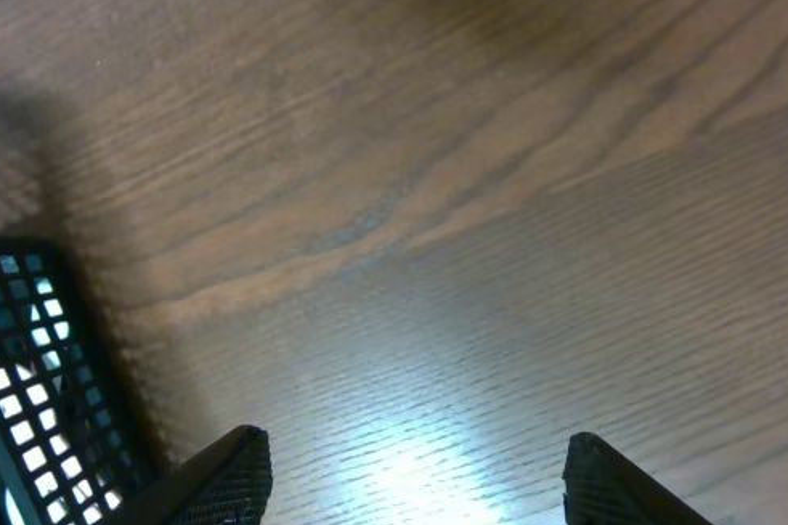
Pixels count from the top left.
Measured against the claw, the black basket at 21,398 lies left.
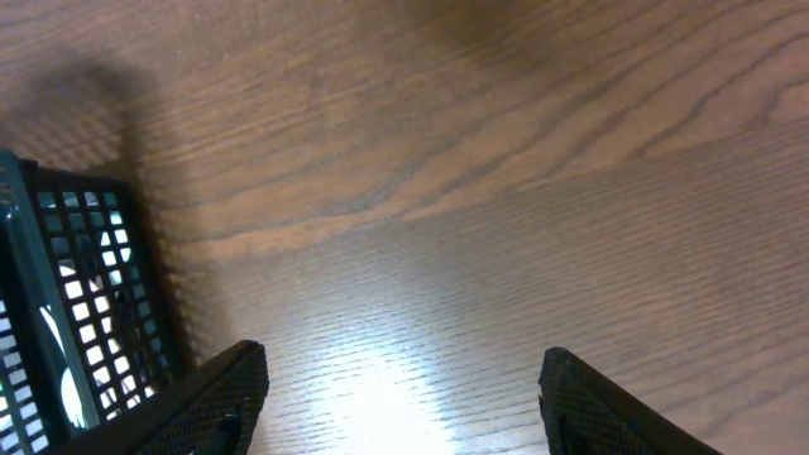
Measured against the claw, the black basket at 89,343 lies left.
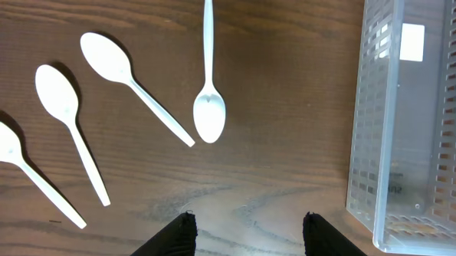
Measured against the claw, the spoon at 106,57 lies left.
